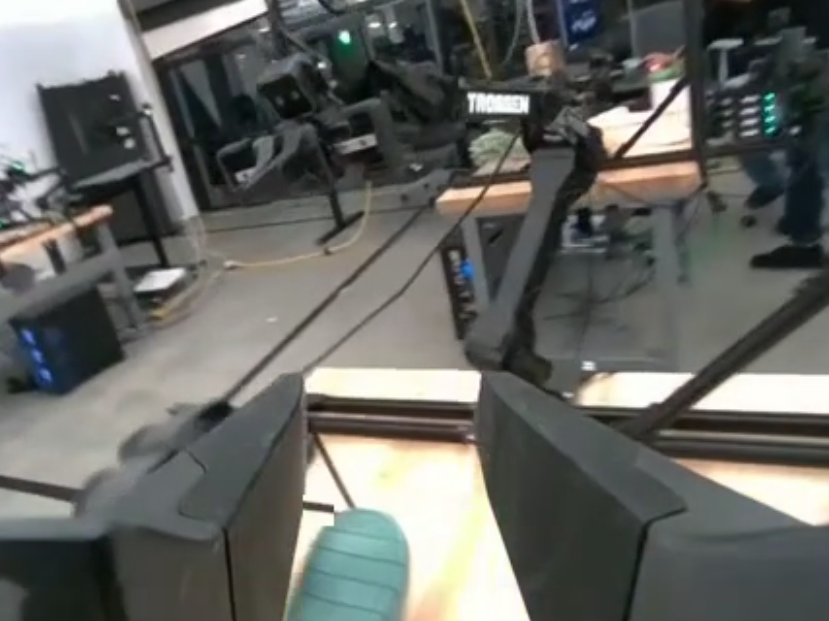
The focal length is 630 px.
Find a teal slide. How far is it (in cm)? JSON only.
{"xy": [348, 598], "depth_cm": 58.1}
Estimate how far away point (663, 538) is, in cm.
5.6
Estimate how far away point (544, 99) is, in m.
0.738
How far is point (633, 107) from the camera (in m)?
2.581
